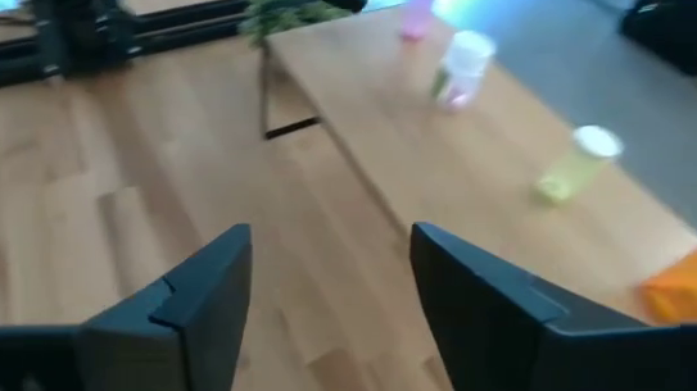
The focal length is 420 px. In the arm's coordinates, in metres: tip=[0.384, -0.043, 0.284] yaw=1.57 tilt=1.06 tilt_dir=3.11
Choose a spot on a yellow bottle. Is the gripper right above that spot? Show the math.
Yellow bottle: pixel (596, 149)
Spot straight below the gripper: below the image
Gap right in the image: about 0.180 m
Gap up in the image: about 0.119 m
Image right, in the arm's axes = (cos(yaw), sin(yaw)) = (cos(1.57), sin(1.57)) = (0.001, 1.000)
Image up, in the arm's axes = (-sin(yaw), cos(yaw)) = (-1.000, 0.001)
Move = gap right * image right + gap up * image up = 0.180 * (0.001, 1.000) + 0.119 * (-1.000, 0.001) = (-0.119, 0.180) m
Goal = tip + move = (0.384, -0.043) + (-0.119, 0.180) = (0.265, 0.137) m
Length of the move = sqrt((-0.119)^2 + 0.180^2) = 0.216 m
Lined up (within 0.02 m)? 0.216 >= 0.02, so no
